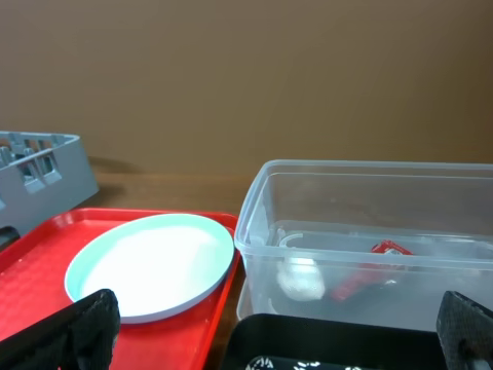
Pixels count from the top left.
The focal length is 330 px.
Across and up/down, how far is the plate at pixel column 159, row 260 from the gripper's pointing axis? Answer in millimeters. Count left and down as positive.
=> (145, 179)
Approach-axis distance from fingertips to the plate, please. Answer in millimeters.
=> 253
